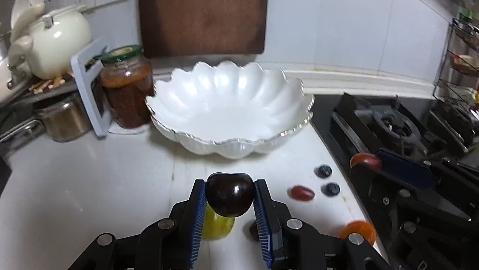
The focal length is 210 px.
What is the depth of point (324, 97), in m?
0.463
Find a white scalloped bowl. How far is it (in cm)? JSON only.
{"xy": [231, 111], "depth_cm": 40.2}
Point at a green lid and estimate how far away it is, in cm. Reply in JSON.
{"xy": [122, 53], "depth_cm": 30.0}
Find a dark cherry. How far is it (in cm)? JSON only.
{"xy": [229, 193], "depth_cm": 10.8}
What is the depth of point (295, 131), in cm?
26.6
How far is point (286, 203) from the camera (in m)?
0.248
